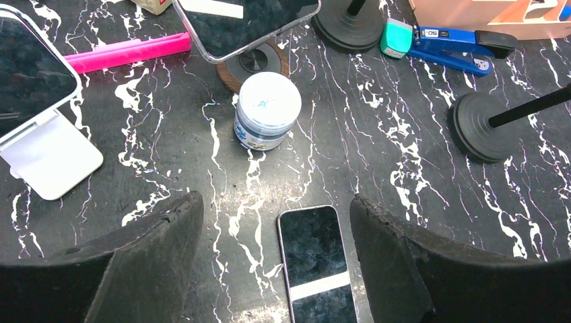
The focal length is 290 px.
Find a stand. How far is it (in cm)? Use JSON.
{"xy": [347, 21], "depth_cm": 41.7}
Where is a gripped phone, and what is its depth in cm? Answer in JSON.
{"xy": [40, 84], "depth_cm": 22.8}
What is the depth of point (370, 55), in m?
0.43
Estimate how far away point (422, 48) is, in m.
0.44
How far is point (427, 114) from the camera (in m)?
0.42
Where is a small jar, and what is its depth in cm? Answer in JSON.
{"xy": [268, 108], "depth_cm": 28.9}
